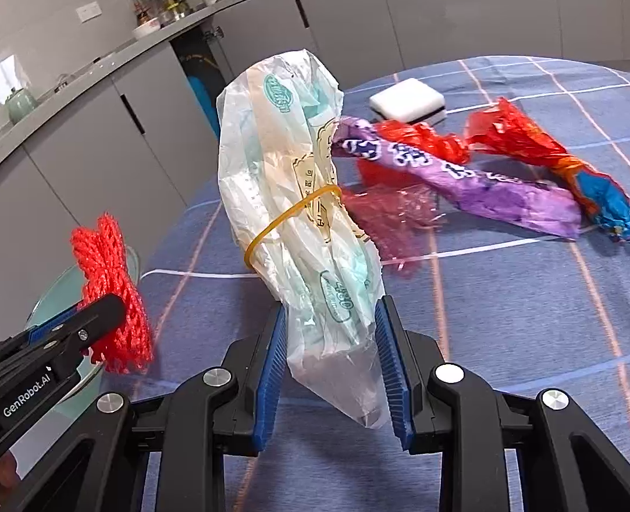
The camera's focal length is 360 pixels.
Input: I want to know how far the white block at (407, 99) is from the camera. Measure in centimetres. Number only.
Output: 31.0
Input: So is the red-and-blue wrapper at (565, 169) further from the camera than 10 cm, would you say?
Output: Yes.
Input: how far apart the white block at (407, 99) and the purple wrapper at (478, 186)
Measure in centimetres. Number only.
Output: 15.6
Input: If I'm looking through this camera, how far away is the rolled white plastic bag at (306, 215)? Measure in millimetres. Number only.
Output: 125
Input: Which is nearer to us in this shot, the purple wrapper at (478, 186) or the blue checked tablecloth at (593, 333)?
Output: blue checked tablecloth
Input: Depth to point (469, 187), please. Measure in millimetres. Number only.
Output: 198
